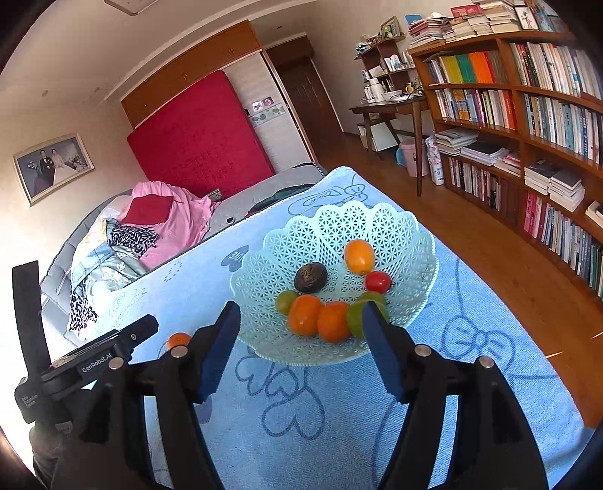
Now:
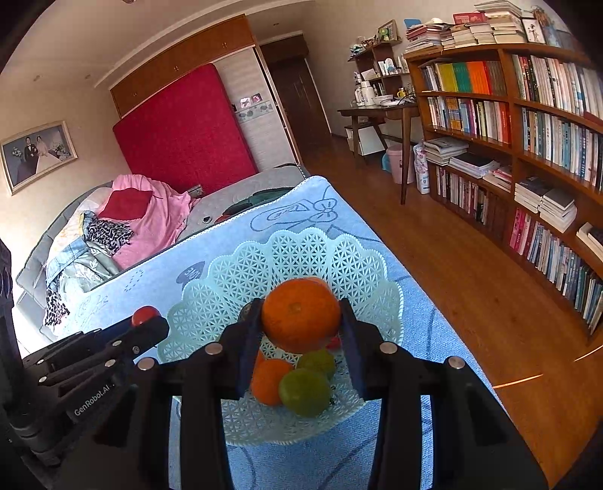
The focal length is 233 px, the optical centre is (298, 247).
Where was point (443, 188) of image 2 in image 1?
[457, 178]
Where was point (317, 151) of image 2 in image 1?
[331, 150]
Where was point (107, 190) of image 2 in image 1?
[126, 197]
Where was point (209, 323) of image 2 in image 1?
[267, 288]
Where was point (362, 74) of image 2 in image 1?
[369, 71]
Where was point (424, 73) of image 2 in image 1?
[429, 67]
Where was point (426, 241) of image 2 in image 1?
[443, 230]
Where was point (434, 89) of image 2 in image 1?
[441, 82]
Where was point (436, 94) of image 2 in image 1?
[443, 87]
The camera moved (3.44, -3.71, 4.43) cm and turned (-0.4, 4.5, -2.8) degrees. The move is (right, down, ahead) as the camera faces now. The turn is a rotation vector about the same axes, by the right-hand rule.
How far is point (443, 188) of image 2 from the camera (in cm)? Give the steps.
Same point in image 1: (457, 178)
Lens distortion: too large to triangulate
Depth ≈ 146.0 cm
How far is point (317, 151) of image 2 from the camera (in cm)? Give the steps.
Same point in image 1: (331, 150)
Lens distortion: too large to triangulate
Depth ≈ 378.5 cm
